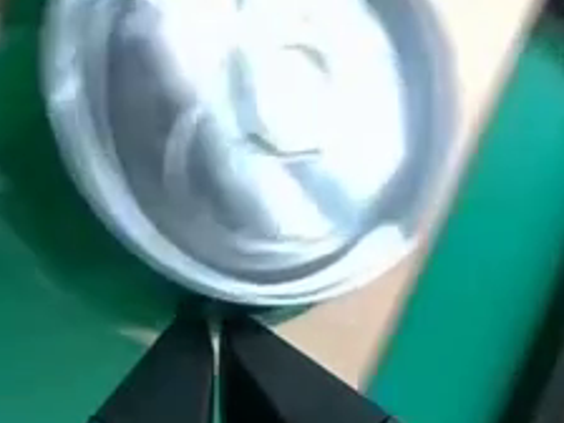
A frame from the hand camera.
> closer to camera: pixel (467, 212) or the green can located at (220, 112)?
The green can located at (220, 112).
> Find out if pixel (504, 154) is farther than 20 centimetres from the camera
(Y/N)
Y.
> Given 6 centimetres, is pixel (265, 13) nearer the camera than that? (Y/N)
N.
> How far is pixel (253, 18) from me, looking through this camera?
10.4 centimetres.
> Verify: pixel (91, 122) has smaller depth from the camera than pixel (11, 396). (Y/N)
Y.
